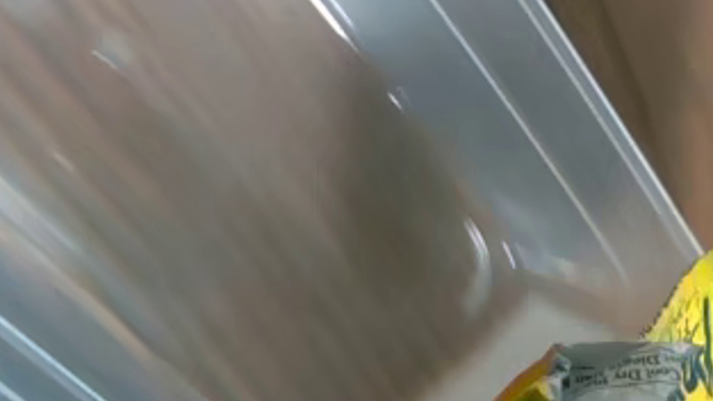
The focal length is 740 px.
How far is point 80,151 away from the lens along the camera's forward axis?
0.753 ft

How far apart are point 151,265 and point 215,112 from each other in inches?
2.00

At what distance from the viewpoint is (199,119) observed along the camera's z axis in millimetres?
239

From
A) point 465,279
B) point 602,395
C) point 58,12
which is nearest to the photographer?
point 602,395

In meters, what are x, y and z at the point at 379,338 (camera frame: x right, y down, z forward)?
(0.009, 0.049, 0.261)

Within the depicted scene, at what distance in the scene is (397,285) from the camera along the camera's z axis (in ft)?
0.86

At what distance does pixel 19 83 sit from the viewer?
0.736 feet

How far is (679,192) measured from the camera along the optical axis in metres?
0.30

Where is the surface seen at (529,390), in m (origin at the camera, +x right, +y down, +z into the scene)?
(0.021, 0.024, 0.088)

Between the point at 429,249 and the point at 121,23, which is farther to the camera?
the point at 429,249

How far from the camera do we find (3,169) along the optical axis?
0.22m

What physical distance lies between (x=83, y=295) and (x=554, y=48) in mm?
183

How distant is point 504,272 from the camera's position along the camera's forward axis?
0.899 feet

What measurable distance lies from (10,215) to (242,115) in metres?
0.07

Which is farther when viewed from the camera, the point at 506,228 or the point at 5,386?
the point at 506,228

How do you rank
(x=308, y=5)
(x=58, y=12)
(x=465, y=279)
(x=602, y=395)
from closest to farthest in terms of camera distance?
(x=602, y=395), (x=58, y=12), (x=308, y=5), (x=465, y=279)

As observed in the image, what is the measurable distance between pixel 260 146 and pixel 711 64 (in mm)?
190

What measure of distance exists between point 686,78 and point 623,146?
42 mm

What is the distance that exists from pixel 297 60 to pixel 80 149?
0.230 ft

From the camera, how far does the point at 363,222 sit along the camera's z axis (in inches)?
10.07

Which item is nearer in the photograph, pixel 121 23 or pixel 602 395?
pixel 602 395

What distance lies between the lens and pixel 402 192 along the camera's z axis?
25.9 centimetres

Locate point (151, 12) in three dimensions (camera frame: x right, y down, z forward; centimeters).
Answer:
(-5.9, -5.5, 23.3)
